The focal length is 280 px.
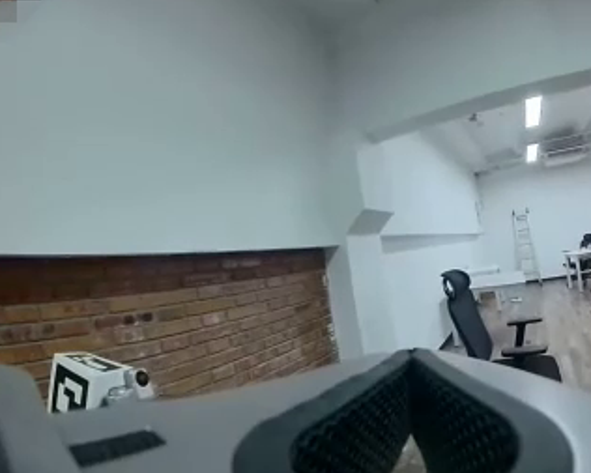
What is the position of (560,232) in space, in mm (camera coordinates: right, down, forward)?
(5780, 24, 4461)

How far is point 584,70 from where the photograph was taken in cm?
79.9

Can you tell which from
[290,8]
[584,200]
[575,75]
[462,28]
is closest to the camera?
[575,75]

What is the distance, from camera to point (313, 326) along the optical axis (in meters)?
1.719

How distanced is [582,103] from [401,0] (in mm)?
4094

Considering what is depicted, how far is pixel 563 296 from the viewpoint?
3.578 meters

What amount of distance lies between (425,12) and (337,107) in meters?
0.914

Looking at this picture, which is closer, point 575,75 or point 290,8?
point 575,75

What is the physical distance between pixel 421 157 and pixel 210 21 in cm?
281.1

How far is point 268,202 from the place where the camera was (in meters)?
1.452

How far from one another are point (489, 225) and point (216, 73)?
6667mm

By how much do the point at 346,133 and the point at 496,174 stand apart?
19.067 feet

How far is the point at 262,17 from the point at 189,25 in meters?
0.541

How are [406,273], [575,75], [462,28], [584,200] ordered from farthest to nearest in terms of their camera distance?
[584,200]
[406,273]
[462,28]
[575,75]

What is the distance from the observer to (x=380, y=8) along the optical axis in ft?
5.452

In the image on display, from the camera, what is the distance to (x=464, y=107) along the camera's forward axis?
4.513ft

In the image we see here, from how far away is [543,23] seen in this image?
916 mm

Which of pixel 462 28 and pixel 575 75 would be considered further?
pixel 462 28

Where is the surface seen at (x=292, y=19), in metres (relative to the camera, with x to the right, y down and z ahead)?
(-0.130, -1.455, 1.705)

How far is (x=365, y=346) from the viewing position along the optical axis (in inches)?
67.67

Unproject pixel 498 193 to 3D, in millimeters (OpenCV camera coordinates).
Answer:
(4741, -1014, 5496)

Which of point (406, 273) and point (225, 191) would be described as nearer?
point (225, 191)

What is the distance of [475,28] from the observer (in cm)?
120.6
